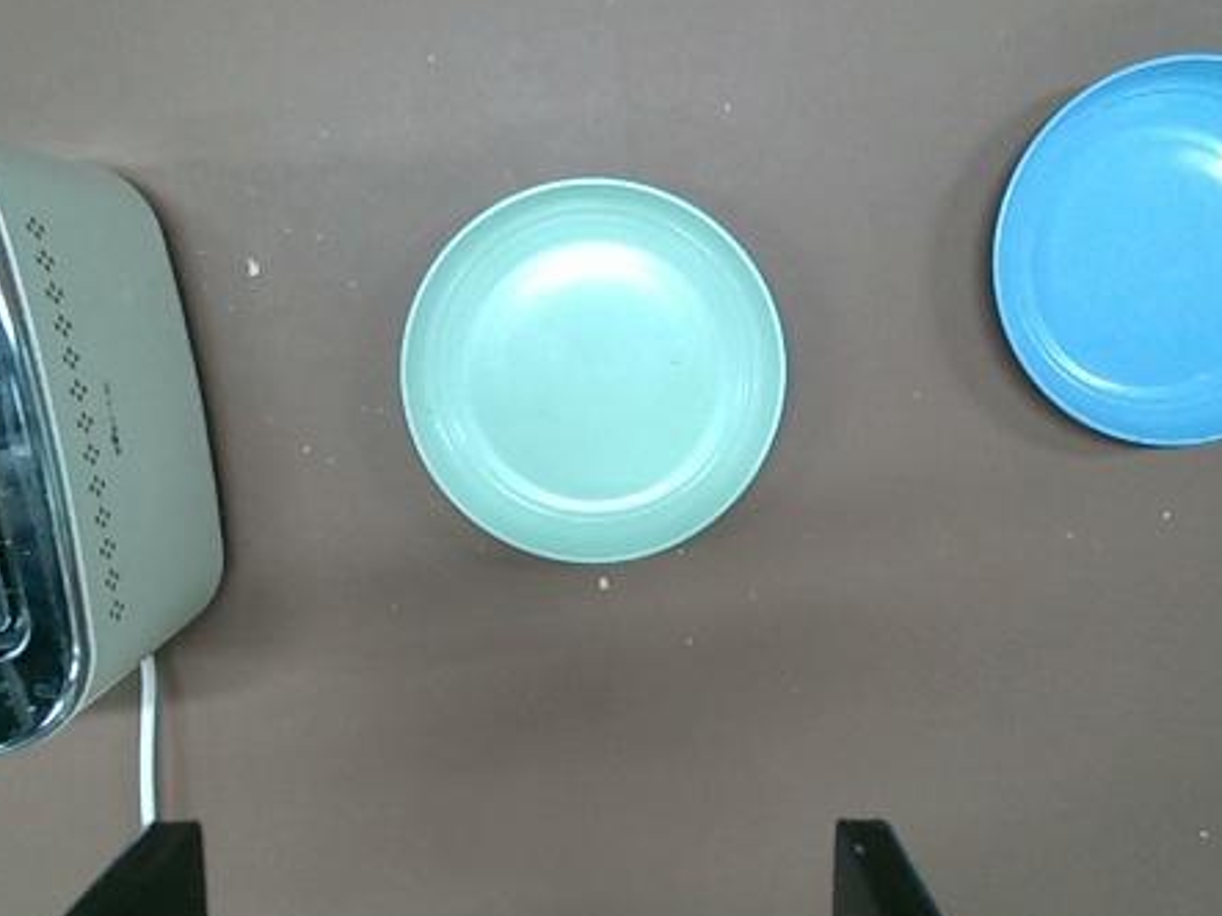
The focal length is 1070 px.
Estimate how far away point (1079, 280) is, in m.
0.559
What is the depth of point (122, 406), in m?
0.468
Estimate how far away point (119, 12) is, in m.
0.549
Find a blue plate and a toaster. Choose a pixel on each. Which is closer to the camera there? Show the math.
Blue plate: pixel (1184, 246), depth ≈ 55.7 cm
Toaster: pixel (34, 255), depth ≈ 41.6 cm
Comparison: 41.6 < 55.7
Answer: toaster
